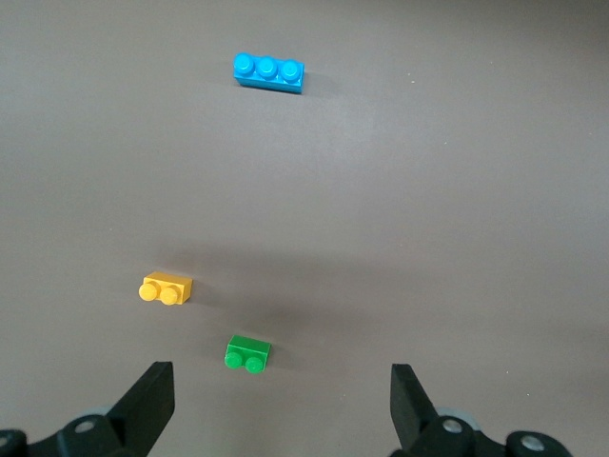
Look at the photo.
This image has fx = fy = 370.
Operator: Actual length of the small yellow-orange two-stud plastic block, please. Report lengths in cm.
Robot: 6.9 cm.
